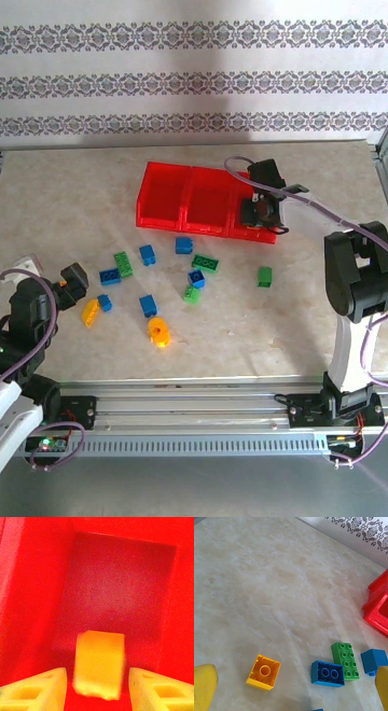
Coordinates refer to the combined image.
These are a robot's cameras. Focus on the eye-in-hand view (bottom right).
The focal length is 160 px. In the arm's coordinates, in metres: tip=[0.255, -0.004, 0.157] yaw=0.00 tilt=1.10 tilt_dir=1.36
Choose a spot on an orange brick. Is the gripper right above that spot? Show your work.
Orange brick: pixel (264, 671)
Where the gripper would land: (253, 700)
Gap right in the image ≈ 0.003 m
Gap up in the image ≈ 0.030 m
Image right, in the arm's axes = (cos(yaw), sin(yaw)) = (cos(0.00), sin(0.00)) = (1.000, 0.000)
Image up, in the arm's axes = (-sin(yaw), cos(yaw)) = (0.000, 1.000)
Move = gap right * image right + gap up * image up = 0.003 * (1.000, 0.000) + 0.030 * (0.000, 1.000) = (0.003, 0.030) m
Target = tip + move = (0.255, -0.004) + (0.003, 0.030) = (0.258, 0.026) m
Length of the move = sqrt(0.003^2 + 0.030^2) = 0.030 m
Lined up (within 0.02 m)? 0.030 >= 0.02, so no
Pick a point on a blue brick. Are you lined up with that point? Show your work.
Blue brick: pixel (327, 673)
Where the gripper would land: (253, 700)
Gap right in the image ≈ 0.104 m
Gap up in the image ≈ 0.041 m
Image right, in the arm's axes = (cos(yaw), sin(yaw)) = (cos(0.00), sin(0.00)) = (1.000, 0.000)
Image up, in the arm's axes = (-sin(yaw), cos(yaw)) = (0.000, 1.000)
Move = gap right * image right + gap up * image up = 0.104 * (1.000, 0.000) + 0.041 * (0.000, 1.000) = (0.104, 0.041) m
Target = tip + move = (0.255, -0.004) + (0.104, 0.041) = (0.359, 0.037) m
Length of the move = sqrt(0.104^2 + 0.041^2) = 0.112 m
Lined up (within 0.02 m)? 0.112 >= 0.02, so no
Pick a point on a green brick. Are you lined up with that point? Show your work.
Green brick: pixel (345, 661)
Where the gripper would land: (253, 700)
Gap right in the image ≈ 0.139 m
Gap up in the image ≈ 0.064 m
Image right, in the arm's axes = (cos(yaw), sin(yaw)) = (cos(0.00), sin(0.00)) = (1.000, 0.000)
Image up, in the arm's axes = (-sin(yaw), cos(yaw)) = (0.000, 1.000)
Move = gap right * image right + gap up * image up = 0.139 * (1.000, 0.000) + 0.064 * (0.000, 1.000) = (0.139, 0.064) m
Target = tip + move = (0.255, -0.004) + (0.139, 0.064) = (0.394, 0.060) m
Length of the move = sqrt(0.139^2 + 0.064^2) = 0.153 m
Lined up (within 0.02 m)? 0.153 >= 0.02, so no
